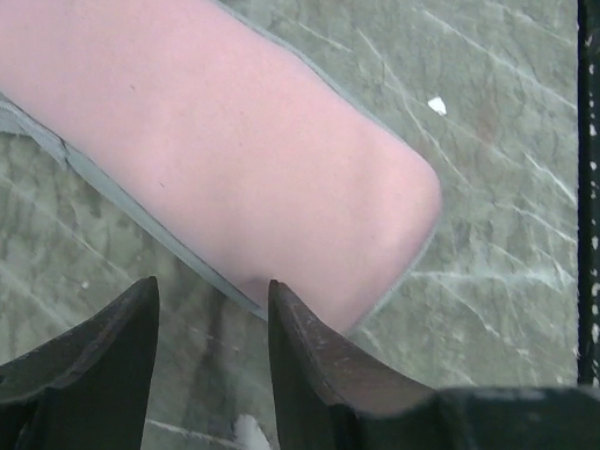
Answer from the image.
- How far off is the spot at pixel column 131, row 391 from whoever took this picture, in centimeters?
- 10.2cm
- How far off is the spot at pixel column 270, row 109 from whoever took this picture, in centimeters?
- 15.8cm
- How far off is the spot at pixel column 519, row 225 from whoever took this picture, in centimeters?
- 24.2cm
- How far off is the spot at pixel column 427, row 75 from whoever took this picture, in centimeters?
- 26.1cm
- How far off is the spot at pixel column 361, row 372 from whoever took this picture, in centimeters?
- 8.2cm
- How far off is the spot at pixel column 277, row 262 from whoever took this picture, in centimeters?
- 15.4cm
